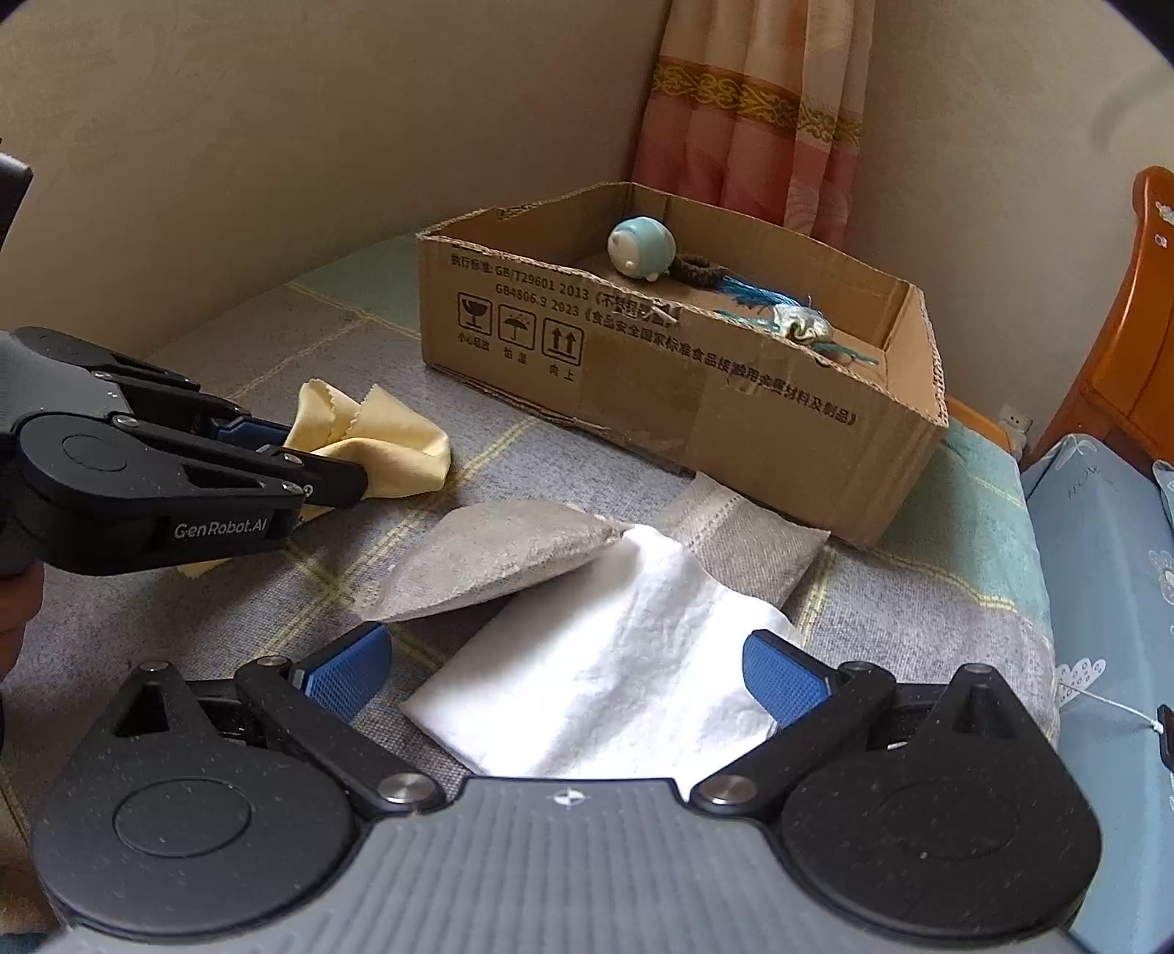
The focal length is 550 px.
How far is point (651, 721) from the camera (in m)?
0.15
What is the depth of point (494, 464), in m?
0.24
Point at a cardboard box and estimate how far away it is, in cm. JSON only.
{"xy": [527, 312], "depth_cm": 23.3}
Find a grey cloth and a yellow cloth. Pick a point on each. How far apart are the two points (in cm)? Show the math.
Grey cloth: at (486, 551), depth ≈ 14.7 cm
Yellow cloth: at (405, 455), depth ≈ 20.6 cm
Difference across the image ≈ 5.2 cm
Depth difference = 20.6 − 14.7 = 5.9 cm
Straight-line distance = √(difference across the image² + depth difference²) = √(5.2² + 5.9²) = 7.9 cm
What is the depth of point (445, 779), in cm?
14.1
